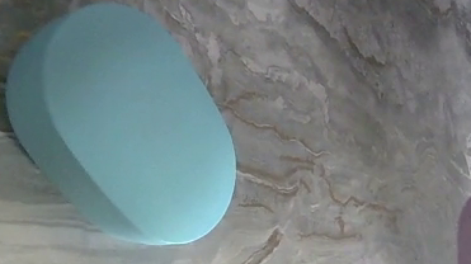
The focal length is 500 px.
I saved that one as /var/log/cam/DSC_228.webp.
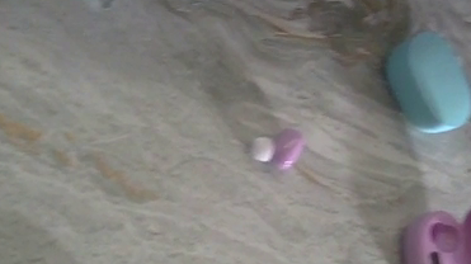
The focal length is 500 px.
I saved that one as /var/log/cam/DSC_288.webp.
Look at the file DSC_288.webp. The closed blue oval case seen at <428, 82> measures 4.6 centimetres across.
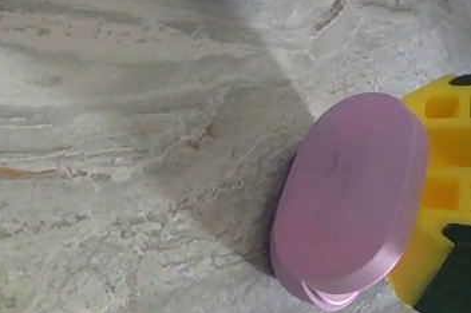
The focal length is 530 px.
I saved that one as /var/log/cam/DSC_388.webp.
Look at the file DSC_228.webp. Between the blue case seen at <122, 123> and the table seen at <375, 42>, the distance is 17.8 centimetres.
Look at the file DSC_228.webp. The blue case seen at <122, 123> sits 10.6 centimetres from the camera.
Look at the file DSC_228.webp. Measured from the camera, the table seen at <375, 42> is 25.1 centimetres away.
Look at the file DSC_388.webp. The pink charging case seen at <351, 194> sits 14.4 centimetres from the camera.
